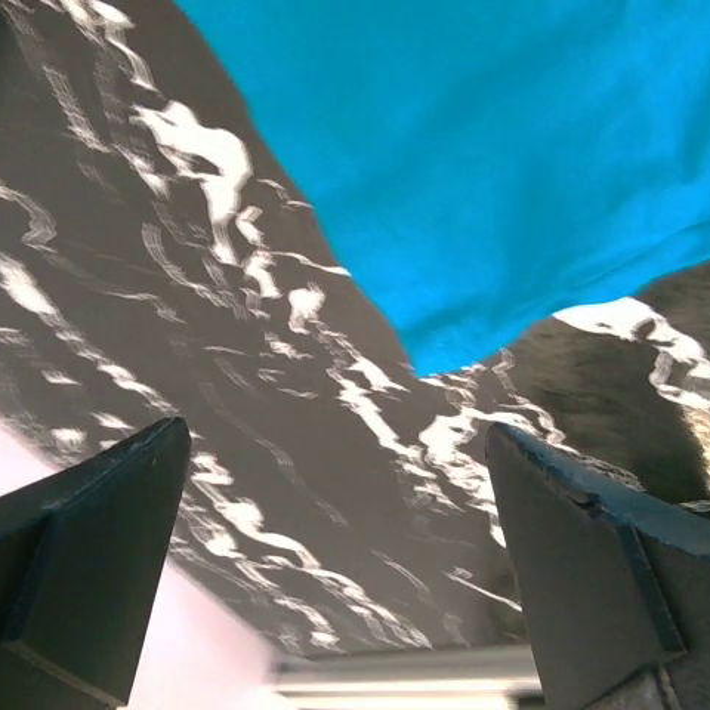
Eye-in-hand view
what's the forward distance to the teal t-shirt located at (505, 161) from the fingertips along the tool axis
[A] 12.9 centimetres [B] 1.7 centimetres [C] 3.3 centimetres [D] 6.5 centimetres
D
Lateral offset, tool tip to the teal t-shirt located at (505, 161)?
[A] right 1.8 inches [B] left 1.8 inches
A
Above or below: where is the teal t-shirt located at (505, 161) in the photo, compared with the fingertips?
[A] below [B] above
B
